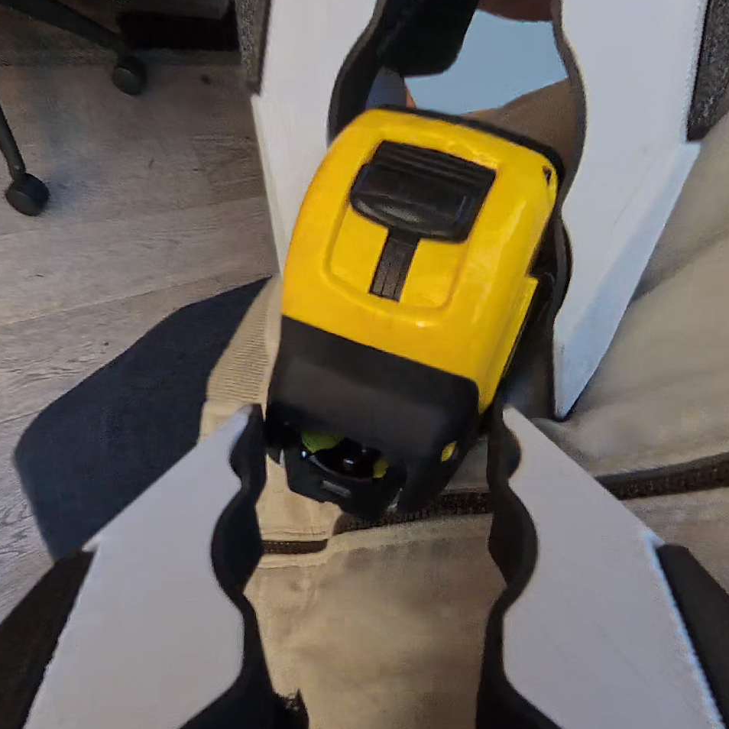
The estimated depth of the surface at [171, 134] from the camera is 58.3 in.
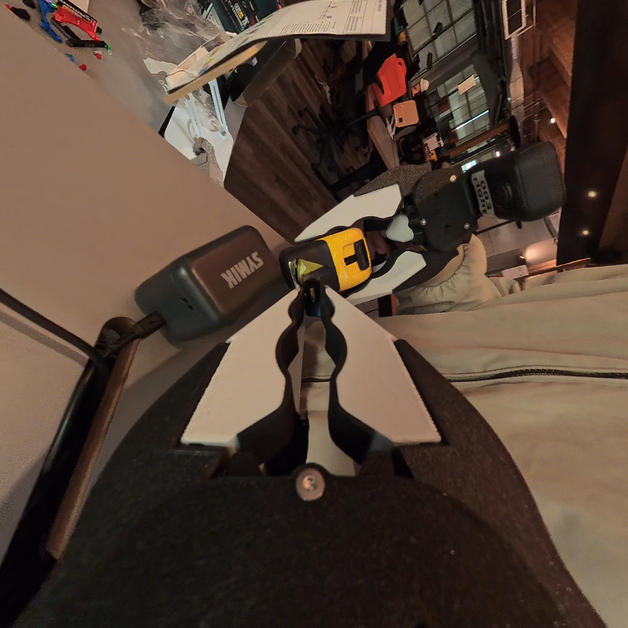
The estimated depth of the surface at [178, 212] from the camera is 8.3 in.
